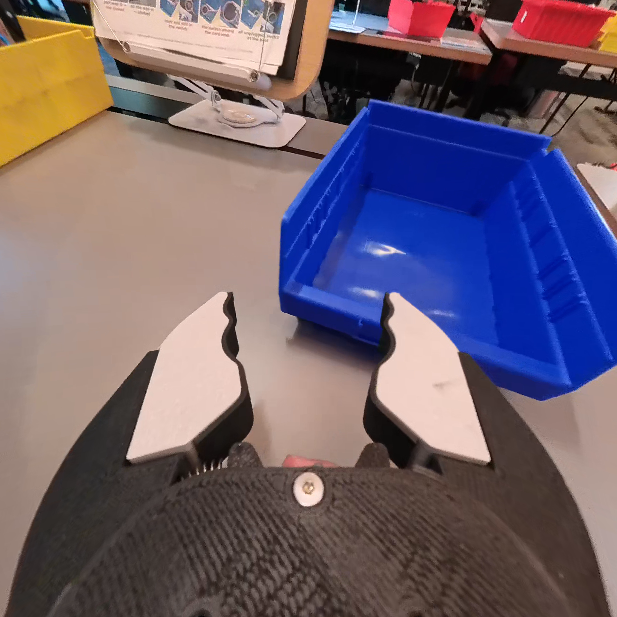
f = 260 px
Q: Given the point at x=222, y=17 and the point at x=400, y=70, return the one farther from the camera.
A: The point at x=400, y=70.
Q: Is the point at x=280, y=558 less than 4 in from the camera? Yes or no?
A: Yes.
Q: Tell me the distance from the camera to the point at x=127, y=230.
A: ~11.5 in.
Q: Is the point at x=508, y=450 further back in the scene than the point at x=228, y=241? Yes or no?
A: No.
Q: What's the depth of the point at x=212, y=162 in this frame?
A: ~15.8 in.
